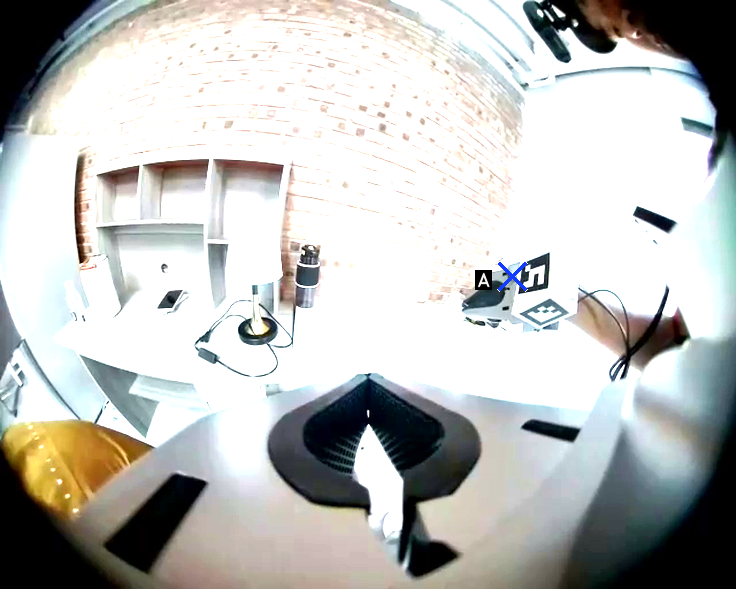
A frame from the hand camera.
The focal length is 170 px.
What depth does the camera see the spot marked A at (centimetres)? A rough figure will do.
22
